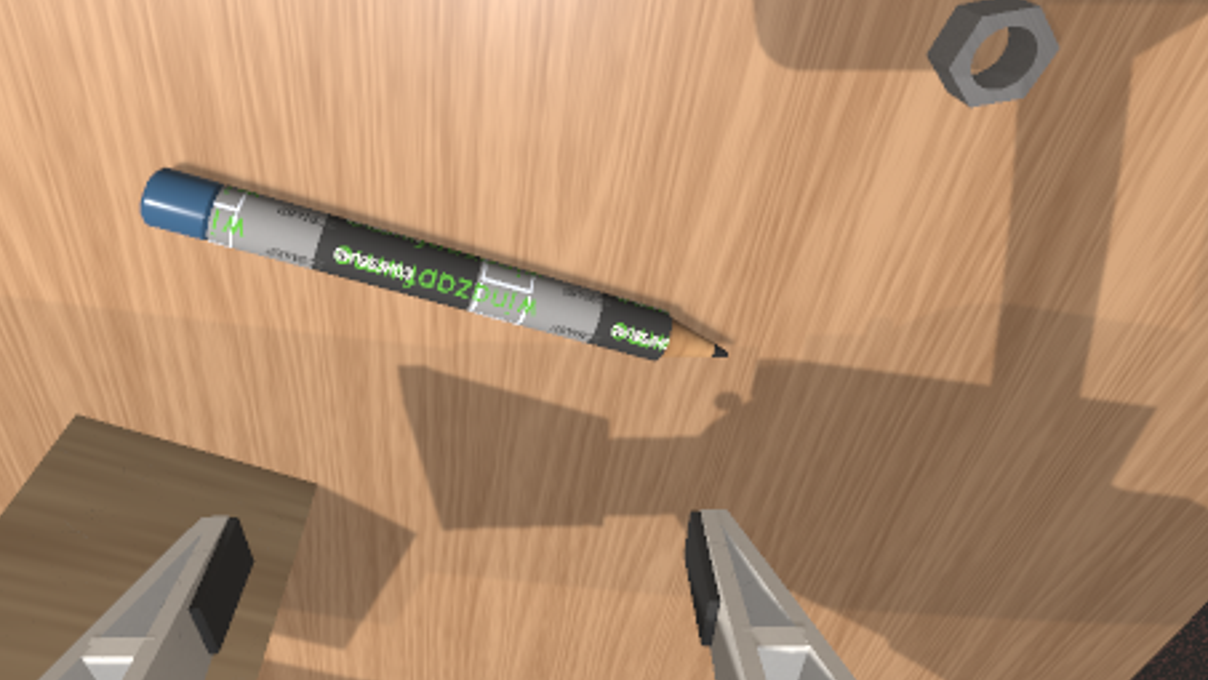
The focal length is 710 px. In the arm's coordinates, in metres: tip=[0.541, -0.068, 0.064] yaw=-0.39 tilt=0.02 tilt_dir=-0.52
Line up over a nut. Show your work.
Nut: at (1009, 65)
Going straight down, the gripper lands at: (484, 332)
Error right in the picture ≈ 0.097 m
Error up in the picture ≈ 0.061 m
Picture right, in the arm's axes = (cos(yaw), sin(yaw)) = (cos(-0.39), sin(-0.39)) = (0.925, -0.380)
Picture up, in the arm's axes = (-sin(yaw), cos(yaw)) = (0.380, 0.925)
Move = error right · picture right + error up · picture up = 0.097 · (0.925, -0.380) + 0.061 · (0.380, 0.925) = (0.113, 0.020) m
New position = tip + move = (0.541, -0.068) + (0.113, 0.020) = (0.654, -0.048) m
Length of the move = √(0.113² + 0.020²) = 0.115 m
Lined up before moving (within 0.02 m)? 0.115 ≥ 0.02, so no
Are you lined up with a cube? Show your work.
Cube: at (68, 580)
Going straight down, the gripper lands at: (484, 332)
Error right in the picture ≈ -0.082 m
Error up in the picture ≈ -0.029 m
Picture right, in the arm's axes = (cos(yaw), sin(yaw)) = (cos(-0.39), sin(-0.39)) = (0.925, -0.380)
Picture up, in the arm's axes = (-sin(yaw), cos(yaw)) = (0.380, 0.925)
Move = error right · picture right + error up · picture up = -0.082 · (0.925, -0.380) + (-0.029) · (0.380, 0.925) = (-0.087, 0.004) m
New position = tip + move = (0.541, -0.068) + (-0.087, 0.004) = (0.454, -0.064) m
Length of the move = √((-0.087)² + 0.004²) = 0.087 m
Lined up (within 0.02 m)? 0.087 ≥ 0.02, so no
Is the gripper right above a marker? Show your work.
Marker: at (412, 268)
Going straight down, the gripper lands at: (484, 332)
Error right in the picture ≈ -0.011 m
Error up in the picture ≈ 0.025 m
Picture right, in the arm's axes = (cos(yaw), sin(yaw)) = (cos(-0.39), sin(-0.39)) = (0.925, -0.380)
Picture up, in the arm's axes = (-sin(yaw), cos(yaw)) = (0.380, 0.925)
Move = error right · picture right + error up · picture up = -0.011 · (0.925, -0.380) + 0.025 · (0.380, 0.925) = (-0.001, 0.027) m
New position = tip + move = (0.541, -0.068) + (-0.001, 0.027) = (0.540, -0.041) m
Length of the move = √((-0.001)² + 0.027²) = 0.027 m
Lined up (within 0.02 m)? 0.027 ≥ 0.02, so no
